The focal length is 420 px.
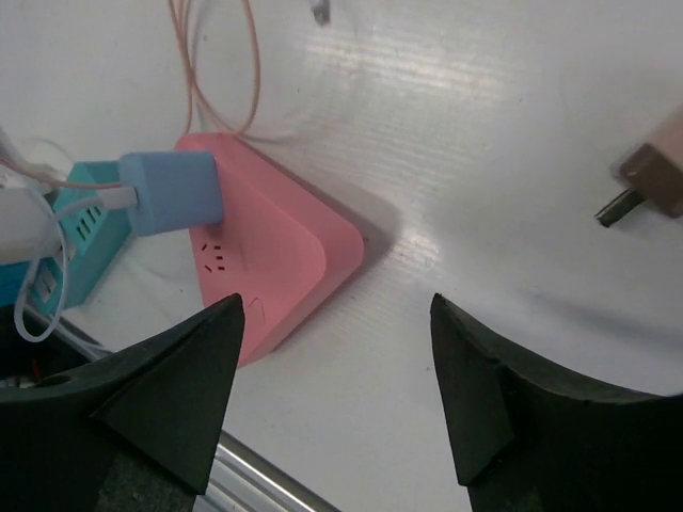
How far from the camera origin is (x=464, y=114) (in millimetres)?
203

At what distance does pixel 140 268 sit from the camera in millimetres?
343

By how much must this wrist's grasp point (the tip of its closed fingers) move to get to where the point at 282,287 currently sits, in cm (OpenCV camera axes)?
(-3.0, -0.1, 7.1)

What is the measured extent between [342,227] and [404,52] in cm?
9.3

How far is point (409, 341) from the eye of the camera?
0.242 meters

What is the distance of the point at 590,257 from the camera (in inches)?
7.48

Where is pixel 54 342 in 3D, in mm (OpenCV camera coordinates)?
(-299, 90, 420)

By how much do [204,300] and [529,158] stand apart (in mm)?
207

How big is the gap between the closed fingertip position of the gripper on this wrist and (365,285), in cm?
9.9

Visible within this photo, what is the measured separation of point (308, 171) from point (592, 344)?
6.89 inches

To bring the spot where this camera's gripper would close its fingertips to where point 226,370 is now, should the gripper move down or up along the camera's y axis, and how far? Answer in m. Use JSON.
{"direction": "down", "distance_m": 0.018}

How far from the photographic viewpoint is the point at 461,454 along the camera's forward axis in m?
0.108

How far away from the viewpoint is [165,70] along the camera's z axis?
28.7 centimetres

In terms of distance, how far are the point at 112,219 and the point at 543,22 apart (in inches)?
11.71

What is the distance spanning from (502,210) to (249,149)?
0.151m

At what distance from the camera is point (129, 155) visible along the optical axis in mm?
208

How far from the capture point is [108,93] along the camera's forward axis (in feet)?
1.044

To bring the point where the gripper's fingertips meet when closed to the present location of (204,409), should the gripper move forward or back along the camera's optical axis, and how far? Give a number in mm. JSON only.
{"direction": "back", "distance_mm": 38}

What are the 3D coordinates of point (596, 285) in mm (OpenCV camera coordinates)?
(113, 14, 191)

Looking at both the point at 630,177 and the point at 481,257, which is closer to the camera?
the point at 630,177

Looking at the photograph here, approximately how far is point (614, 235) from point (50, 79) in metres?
0.426

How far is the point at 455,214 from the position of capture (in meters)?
0.215

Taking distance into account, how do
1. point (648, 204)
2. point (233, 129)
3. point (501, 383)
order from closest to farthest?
point (501, 383) < point (648, 204) < point (233, 129)

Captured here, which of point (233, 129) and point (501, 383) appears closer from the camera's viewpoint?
point (501, 383)

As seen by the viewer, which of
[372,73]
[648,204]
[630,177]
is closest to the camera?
[630,177]

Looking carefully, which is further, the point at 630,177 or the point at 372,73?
the point at 372,73

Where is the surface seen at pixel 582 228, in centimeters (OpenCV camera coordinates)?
(10.5, -1.1, 18.9)
